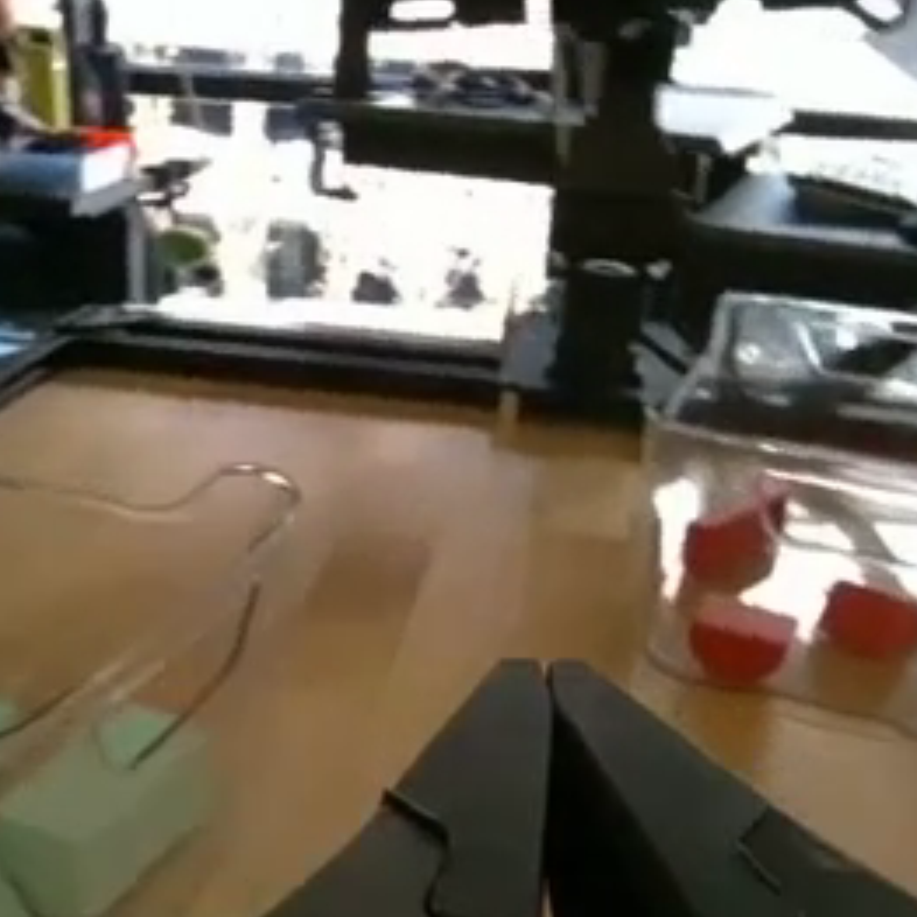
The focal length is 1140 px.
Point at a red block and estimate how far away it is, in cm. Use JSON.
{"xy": [740, 631], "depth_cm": 46.4}
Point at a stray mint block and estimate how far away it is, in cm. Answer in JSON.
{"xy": [92, 817], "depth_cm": 35.9}
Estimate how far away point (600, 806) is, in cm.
7.8
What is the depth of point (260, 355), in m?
0.806
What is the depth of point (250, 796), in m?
0.381
